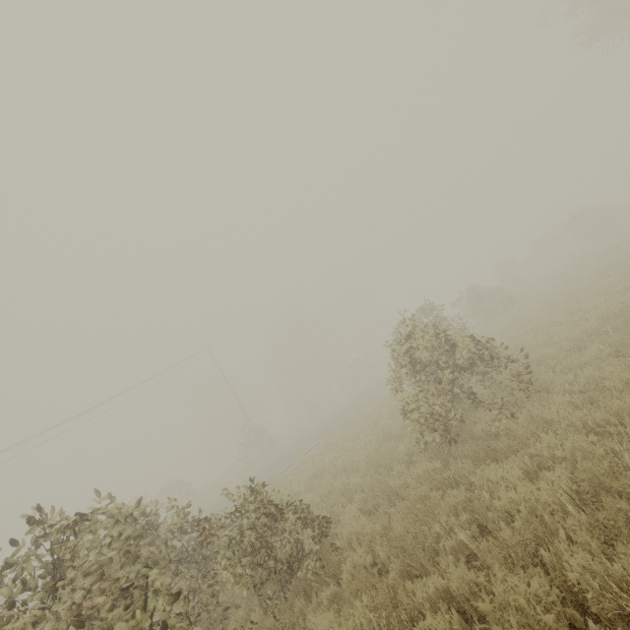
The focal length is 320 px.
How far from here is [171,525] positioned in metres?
7.02

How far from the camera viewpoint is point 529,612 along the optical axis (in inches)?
109

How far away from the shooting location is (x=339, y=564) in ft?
18.1

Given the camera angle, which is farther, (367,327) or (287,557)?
(367,327)

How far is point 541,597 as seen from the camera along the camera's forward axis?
301 cm

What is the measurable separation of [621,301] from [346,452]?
974 centimetres

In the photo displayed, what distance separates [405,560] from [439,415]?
352cm

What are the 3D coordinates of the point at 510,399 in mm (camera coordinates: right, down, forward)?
(4049, 1744, 6527)

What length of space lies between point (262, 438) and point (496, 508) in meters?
27.0

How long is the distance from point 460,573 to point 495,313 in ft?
66.0

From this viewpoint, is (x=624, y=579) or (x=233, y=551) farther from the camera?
(x=233, y=551)

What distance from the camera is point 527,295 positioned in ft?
72.5

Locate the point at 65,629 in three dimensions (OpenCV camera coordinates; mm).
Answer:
(-3608, 4548, 4555)

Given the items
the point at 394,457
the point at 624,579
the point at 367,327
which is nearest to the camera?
the point at 624,579

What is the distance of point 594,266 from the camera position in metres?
16.6

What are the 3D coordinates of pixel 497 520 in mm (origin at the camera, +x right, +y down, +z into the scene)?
(2552, 2868, 4402)

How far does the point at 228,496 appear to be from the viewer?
20.4 feet

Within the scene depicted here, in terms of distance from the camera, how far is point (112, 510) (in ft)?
16.6

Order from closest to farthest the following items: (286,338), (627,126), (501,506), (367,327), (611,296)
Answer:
(501,506), (611,296), (286,338), (367,327), (627,126)

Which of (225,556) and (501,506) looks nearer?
(501,506)
